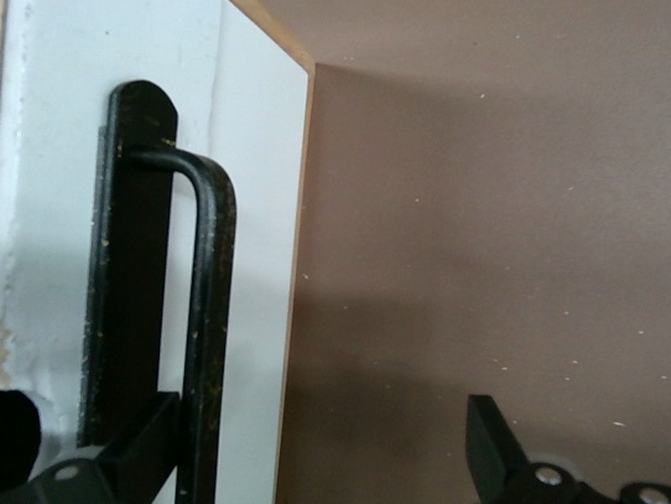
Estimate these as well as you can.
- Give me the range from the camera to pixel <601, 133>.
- Looks like 245 millimetres.
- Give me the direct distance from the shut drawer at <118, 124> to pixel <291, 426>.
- 226 millimetres
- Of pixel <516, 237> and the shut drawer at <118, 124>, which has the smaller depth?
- Looks like the shut drawer at <118, 124>.
